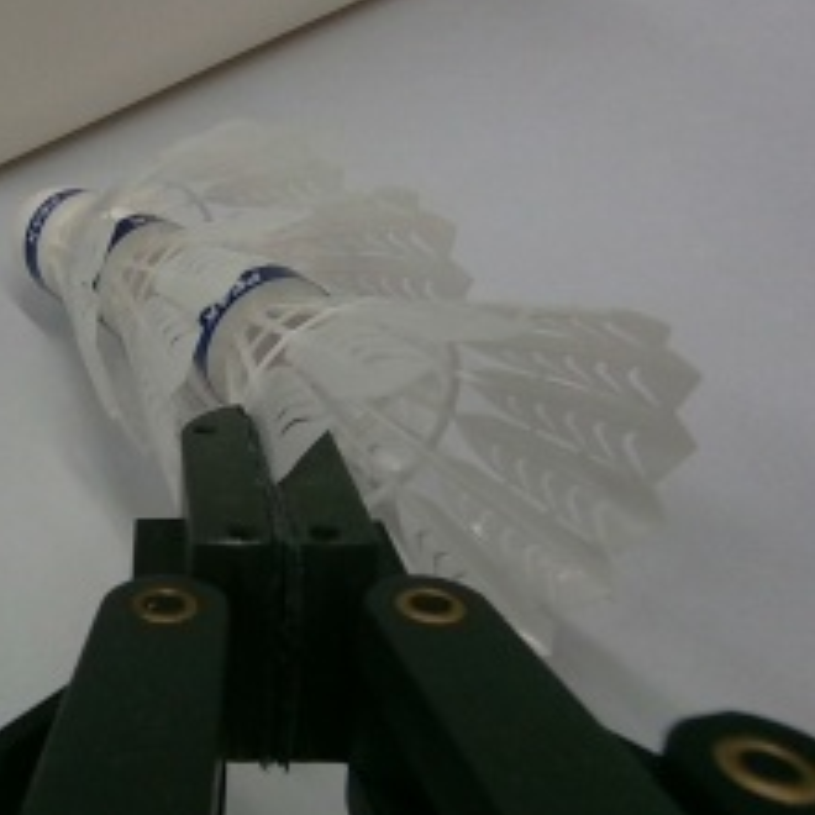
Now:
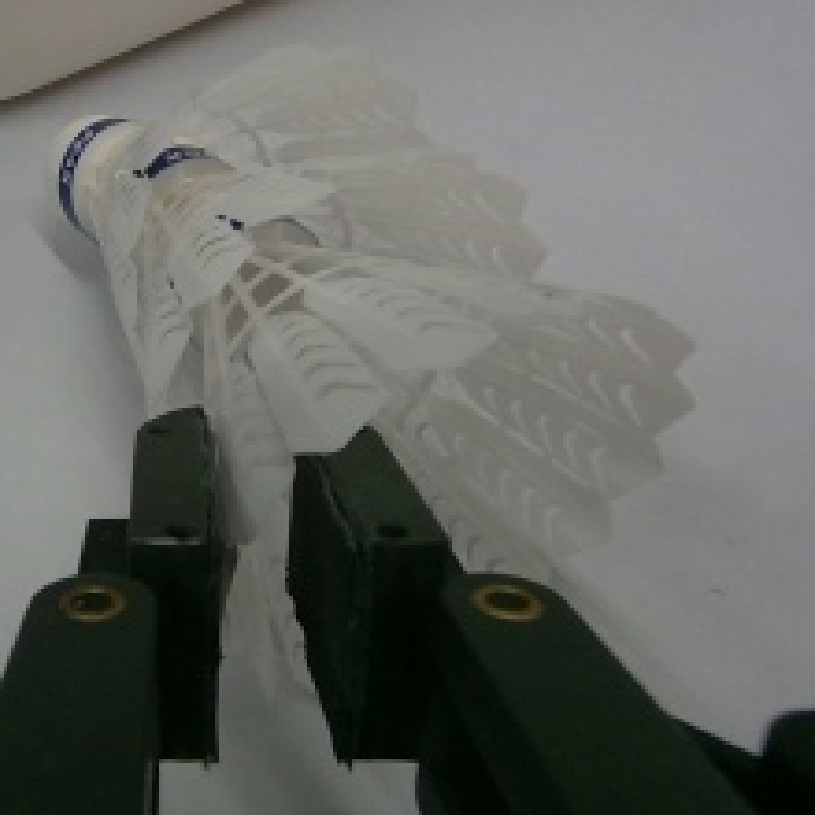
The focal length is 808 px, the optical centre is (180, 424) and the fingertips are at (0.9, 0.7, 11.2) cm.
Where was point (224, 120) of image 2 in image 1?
[176, 190]
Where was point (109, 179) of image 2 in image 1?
[73, 240]
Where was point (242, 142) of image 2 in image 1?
[192, 209]
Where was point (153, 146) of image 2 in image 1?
[113, 212]
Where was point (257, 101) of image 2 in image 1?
[205, 173]
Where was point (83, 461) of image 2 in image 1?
[56, 504]
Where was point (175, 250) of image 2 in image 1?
[144, 297]
